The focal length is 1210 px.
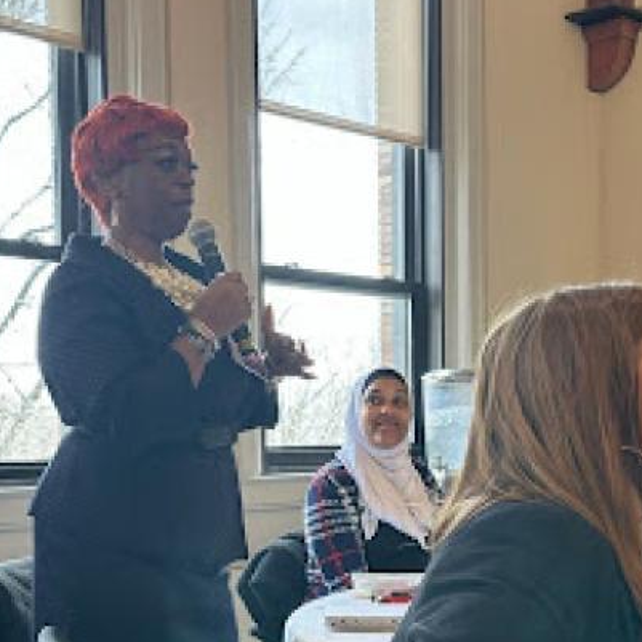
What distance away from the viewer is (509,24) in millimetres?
5497

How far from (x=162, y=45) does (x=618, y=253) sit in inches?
109

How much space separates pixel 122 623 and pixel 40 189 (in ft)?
7.48

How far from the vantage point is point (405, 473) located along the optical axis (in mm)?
3111

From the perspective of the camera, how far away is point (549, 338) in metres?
1.06

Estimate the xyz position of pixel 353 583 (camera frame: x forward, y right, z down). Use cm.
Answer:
(225, 6, 50)

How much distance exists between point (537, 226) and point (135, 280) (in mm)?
3854

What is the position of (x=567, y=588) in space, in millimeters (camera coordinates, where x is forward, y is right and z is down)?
(900, 185, 201)

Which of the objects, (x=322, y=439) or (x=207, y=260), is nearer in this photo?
(x=207, y=260)

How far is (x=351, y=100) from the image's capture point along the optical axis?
487 centimetres

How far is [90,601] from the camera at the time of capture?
180 cm

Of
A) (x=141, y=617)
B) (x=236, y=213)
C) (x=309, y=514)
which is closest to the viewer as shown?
(x=141, y=617)

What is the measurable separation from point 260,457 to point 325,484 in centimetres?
129

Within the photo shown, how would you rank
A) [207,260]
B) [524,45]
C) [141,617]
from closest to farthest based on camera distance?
[141,617]
[207,260]
[524,45]

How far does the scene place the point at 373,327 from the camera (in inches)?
196

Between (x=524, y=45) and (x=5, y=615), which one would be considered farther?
(x=524, y=45)

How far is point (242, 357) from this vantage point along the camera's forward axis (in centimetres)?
210

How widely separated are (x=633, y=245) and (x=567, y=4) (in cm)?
116

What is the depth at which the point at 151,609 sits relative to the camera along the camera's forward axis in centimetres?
181

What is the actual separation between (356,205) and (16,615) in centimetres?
294

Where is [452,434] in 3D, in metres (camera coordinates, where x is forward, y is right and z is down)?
(4.68, 0.51, 0.44)

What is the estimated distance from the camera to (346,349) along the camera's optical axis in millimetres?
4849
